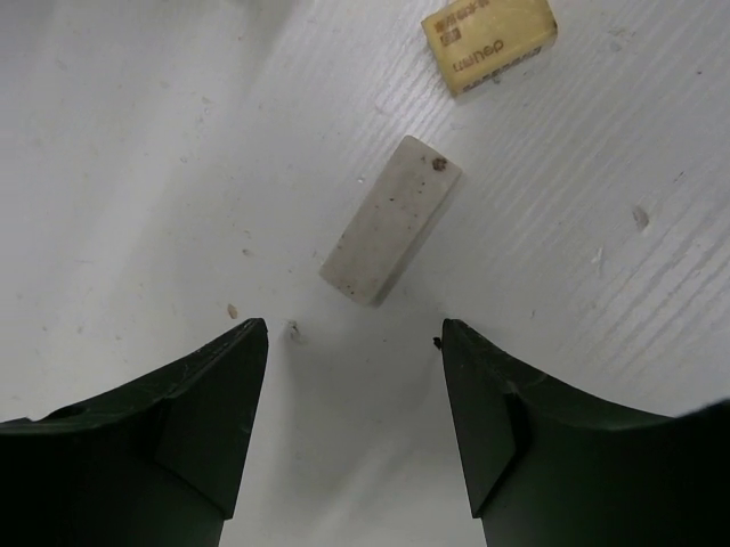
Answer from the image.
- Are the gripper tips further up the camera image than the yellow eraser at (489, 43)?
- No.
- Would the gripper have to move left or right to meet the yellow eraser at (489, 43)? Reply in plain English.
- Right!
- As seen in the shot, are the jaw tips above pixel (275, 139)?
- No.
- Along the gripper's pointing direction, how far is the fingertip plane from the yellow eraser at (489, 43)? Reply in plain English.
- I'd say 1.9 inches.
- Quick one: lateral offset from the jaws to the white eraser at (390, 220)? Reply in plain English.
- Should be 0.5 inches to the right.
